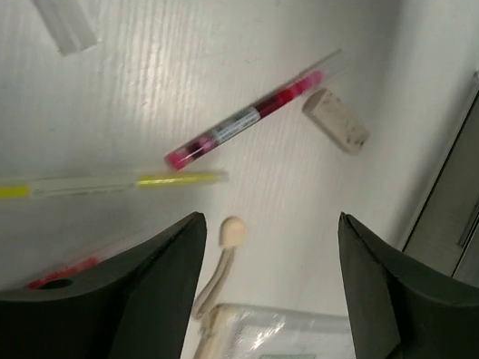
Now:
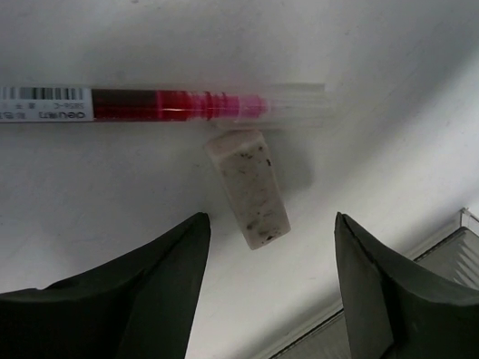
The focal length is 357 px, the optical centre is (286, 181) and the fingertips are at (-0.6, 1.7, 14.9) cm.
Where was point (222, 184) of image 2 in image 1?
[323, 123]
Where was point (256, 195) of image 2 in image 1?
[341, 121]
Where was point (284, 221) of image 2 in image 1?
[364, 129]
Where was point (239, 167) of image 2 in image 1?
[326, 109]
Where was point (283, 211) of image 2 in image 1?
[360, 124]
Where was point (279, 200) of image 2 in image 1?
[355, 118]
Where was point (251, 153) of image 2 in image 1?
[328, 99]
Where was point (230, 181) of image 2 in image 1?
[325, 119]
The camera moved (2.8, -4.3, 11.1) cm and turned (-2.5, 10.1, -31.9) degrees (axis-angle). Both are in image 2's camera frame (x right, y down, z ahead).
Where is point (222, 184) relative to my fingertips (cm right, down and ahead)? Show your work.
Match in image 1: (323, 123)
Lens distortion: small
Without the rotation = (323, 123) rotated by (2.5, -10.1, 31.9) degrees = (292, 120)
Parallax in x = 292 - 222 = 70 px
Pixels from centre = 292 - 286 = 6 px
Depth = (focal length × move right - pixels from centre × move ahead) / parallax = (357 × 2.8 - 6 × 11.1) / 70 = (999.6 - 66.6) / 70 = 933 / 70 = 13.3 cm
Right of the camera = (x - centre x) × depth / focal length = (222 - 286) × 13.3 / 357 = -2.4 cm
Down from the camera = (y - centre y) × depth / focal length = (184 - 181) × 13.3 / 357 = 0.1 cm
From the fingertips = (right, down, depth) - fingertips = (-2.4, 0.1, 13.3) - (-0.6, 1.7, 14.9) = (-1.8, -1.6, -1.6) cm
Between the fingers? no
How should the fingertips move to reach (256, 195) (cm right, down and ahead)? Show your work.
Match in image 1: (341, 121)
Lens distortion: small
Without the rotation = (341, 121) rotated by (2.5, -10.1, 31.9) degrees = (308, 128)
Parallax in y = 128 - 195 = -67 px
Pixels from centre = 128 - 181 = -53 px
Depth = (focal length × move down - pixels from centre × move ahead) / parallax = (357 × (-4.3) - (-53) × 11.1) / (-67) = (-1535.1 - (-588.3)) / (-67) = -946.8 / (-67) = 14.1 cm
Right of the camera = (x - centre x) × depth / focal length = (256 - 286) × 14.1 / 357 = -1.2 cm
Down from the camera = (y - centre y) × depth / focal length = (195 - 181) × 14.1 / 357 = 0.6 cm
From the fingertips = (right, down, depth) - fingertips = (-1.2, 0.6, 14.1) - (-0.6, 1.7, 14.9) = (-0.6, -1.1, -0.8) cm
Between the fingers? maybe
